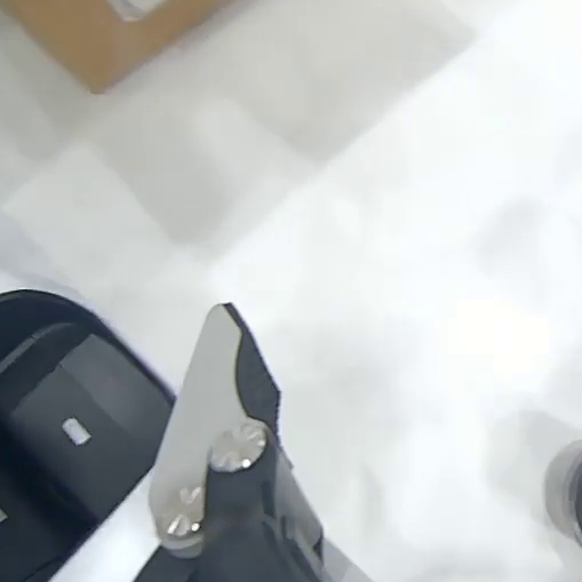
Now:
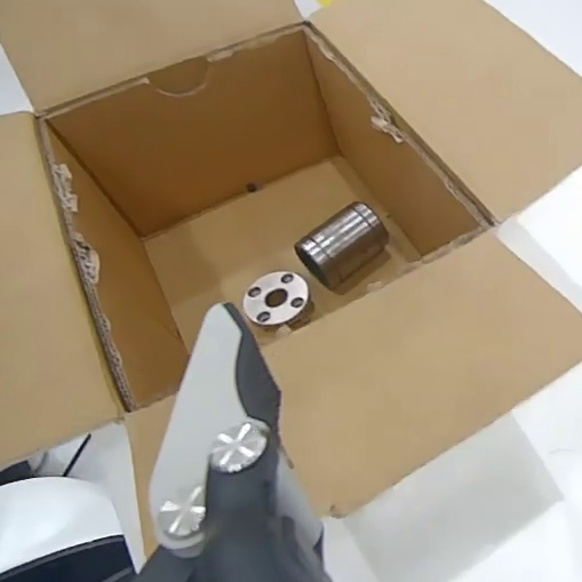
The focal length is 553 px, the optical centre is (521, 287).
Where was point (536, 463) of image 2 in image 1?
[439, 12]
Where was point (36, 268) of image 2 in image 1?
out of view
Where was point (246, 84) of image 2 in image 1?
out of view
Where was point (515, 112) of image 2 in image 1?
out of view
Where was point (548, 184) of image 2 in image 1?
out of view
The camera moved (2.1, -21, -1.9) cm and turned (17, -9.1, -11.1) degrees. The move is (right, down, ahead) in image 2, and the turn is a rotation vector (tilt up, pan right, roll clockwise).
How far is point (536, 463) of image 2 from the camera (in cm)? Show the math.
Match in image 1: (439, 12)
Lens distortion: small
Without the rotation = (439, 12) rotated by (-17, 9.1, 11.1) degrees = (565, 194)
Parallax in y = 194 - 463 = -269 px
Pixels from centre = 194 - 287 = -93 px
Depth = (focal length * move down - pixels from centre * move ahead) / parallax = (553 * (-21) - (-93) * (-1.9)) / (-269) = (-11613 - 176.7) / (-269) = -11789.7 / (-269) = 43.8 cm
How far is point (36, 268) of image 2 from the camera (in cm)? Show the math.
Match in image 1: out of view, so can't triangulate
Estimated depth ≈ 32.5 cm
